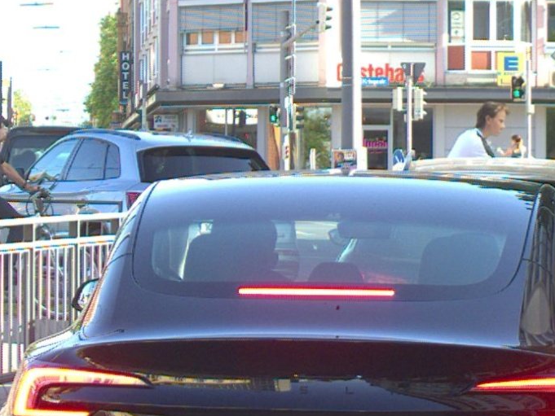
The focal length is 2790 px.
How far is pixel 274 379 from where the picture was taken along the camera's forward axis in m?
6.84

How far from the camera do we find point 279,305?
7.24 metres

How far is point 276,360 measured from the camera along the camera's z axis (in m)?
6.86

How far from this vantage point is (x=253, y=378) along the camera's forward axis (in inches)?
269

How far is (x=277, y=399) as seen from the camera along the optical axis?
6839mm

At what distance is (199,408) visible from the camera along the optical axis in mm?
6840

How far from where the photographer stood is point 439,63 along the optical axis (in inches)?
3015

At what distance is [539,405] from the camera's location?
6914mm

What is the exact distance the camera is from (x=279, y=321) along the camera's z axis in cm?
692
